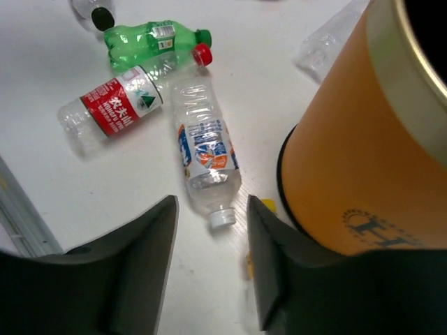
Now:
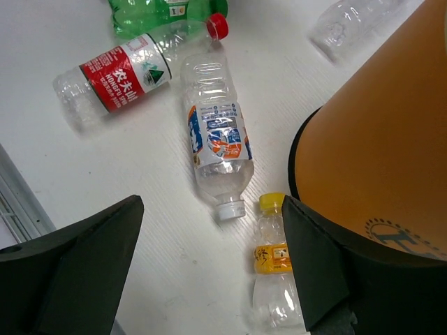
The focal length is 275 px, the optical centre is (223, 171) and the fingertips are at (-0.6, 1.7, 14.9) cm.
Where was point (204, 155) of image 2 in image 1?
[194, 168]
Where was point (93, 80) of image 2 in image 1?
[92, 109]
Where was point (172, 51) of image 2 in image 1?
[162, 79]
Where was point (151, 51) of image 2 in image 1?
[142, 80]
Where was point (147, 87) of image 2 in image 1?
[140, 112]
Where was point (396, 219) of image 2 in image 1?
[365, 208]
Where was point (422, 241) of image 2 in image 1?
[387, 224]
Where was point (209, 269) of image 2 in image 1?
[205, 278]
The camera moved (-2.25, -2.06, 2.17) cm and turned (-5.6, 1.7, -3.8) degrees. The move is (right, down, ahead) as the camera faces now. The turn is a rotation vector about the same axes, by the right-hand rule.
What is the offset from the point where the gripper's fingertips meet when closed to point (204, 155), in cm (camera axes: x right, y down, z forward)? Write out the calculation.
Same point in image 1: (194, 168)
Lens distortion: small, but the point shifts too little to triangulate reliably
Depth by eye ≈ 29.4 cm
Right of the camera = (x - centre x) * depth / focal length = (204 - 223) * 29.4 / 275 = -2.0 cm
Down from the camera = (y - centre y) * depth / focal length = (155 - 171) * 29.4 / 275 = -1.7 cm
From the fingertips = (right, down, depth) - fingertips = (-2.0, -1.7, 29.4) - (-0.6, 1.7, 14.9) = (-1.4, -3.4, 14.5) cm
Is that point where the fingertips would close? no
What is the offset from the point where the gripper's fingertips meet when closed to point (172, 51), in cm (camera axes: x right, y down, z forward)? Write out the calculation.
Same point in image 1: (162, 79)
Lens distortion: small
Without the rotation = (162, 79) rotated by (5.6, -1.7, 3.8) degrees = (158, 43)
Shift in x = 158 - 172 = -14 px
Pixels from centre = 158 - 223 = -65 px
Depth = (focal length * move right - pixels from centre * move ahead) / shift = (275 * (-2.25) - (-65) * 2.17) / (-14) = (-618.75 - (-141.05)) / (-14) = -477.7 / (-14) = 34.1 cm
Right of the camera = (x - centre x) * depth / focal length = (172 - 223) * 34.1 / 275 = -6.3 cm
Down from the camera = (y - centre y) * depth / focal length = (51 - 171) * 34.1 / 275 = -14.9 cm
From the fingertips = (right, down, depth) - fingertips = (-6.3, -14.9, 34.1) - (-0.6, 1.7, 14.9) = (-5.7, -16.6, 19.2) cm
Is that point where the fingertips would close? no
